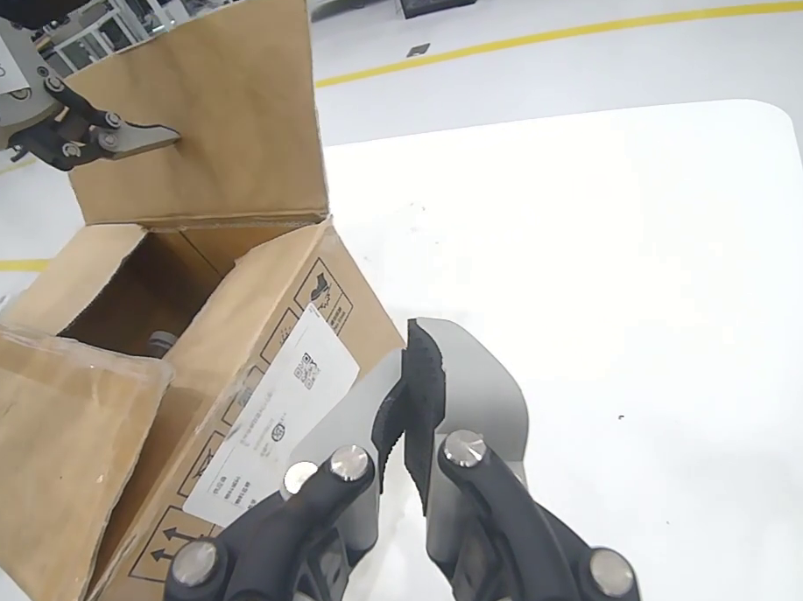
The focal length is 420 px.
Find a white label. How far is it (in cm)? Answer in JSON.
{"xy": [313, 369], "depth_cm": 28.5}
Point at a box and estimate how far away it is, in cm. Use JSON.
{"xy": [67, 446], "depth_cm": 21.6}
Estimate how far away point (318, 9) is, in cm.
318.9
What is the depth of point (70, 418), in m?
0.225
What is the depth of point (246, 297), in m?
0.262
